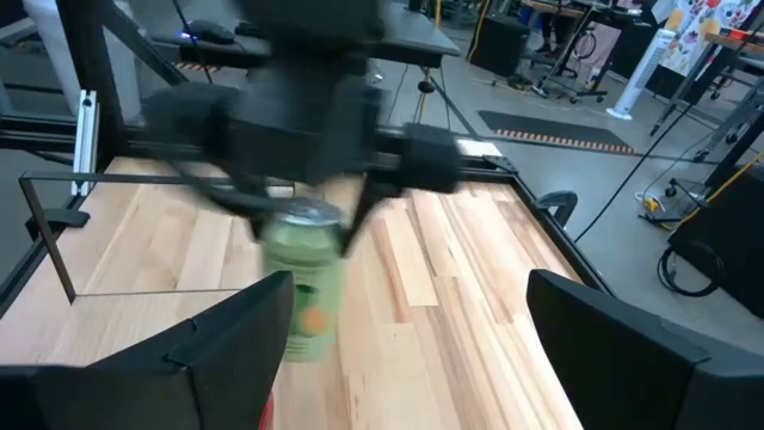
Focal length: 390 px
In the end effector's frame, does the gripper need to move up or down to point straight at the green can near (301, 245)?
down
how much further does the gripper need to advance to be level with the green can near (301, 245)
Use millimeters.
147mm
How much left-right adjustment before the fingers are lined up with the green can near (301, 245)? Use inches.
left: 2.6in
